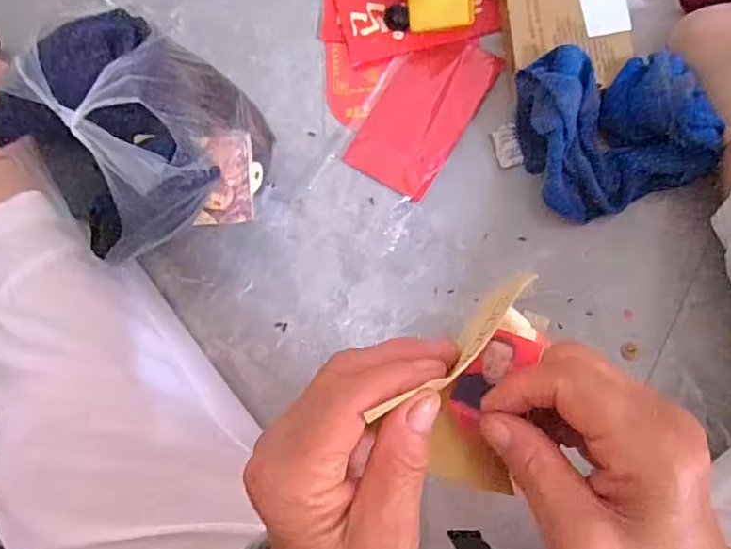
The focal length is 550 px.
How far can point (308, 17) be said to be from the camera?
22.93 inches

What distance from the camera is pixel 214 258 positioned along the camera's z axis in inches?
21.88

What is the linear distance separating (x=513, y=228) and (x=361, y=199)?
151 mm

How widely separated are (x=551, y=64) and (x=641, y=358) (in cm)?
28.0

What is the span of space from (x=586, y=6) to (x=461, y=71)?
125 millimetres

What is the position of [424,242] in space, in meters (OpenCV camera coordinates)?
(0.058, -0.030, 0.534)

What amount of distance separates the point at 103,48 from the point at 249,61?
0.590 feet

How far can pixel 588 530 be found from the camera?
18.8cm

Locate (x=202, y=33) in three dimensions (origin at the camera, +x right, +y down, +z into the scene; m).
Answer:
(-0.167, -0.248, 0.590)

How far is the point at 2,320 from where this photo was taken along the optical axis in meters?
0.462

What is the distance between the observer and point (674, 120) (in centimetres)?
46.7

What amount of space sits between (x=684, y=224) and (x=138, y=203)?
1.542 feet

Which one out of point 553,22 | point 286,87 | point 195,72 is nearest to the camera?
point 195,72

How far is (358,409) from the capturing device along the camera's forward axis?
0.199 metres

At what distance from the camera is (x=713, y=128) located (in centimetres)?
46.6

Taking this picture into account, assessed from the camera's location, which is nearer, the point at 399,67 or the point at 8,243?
the point at 8,243

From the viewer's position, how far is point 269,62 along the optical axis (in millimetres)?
578

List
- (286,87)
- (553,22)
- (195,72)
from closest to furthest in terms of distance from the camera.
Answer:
(195,72) < (553,22) < (286,87)

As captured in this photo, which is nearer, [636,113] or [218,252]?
[636,113]

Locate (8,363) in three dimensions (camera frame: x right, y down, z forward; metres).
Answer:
(-0.286, 0.073, 0.452)

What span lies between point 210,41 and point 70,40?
182 millimetres

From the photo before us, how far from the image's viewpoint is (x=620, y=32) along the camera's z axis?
50.8 cm

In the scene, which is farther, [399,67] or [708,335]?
[399,67]
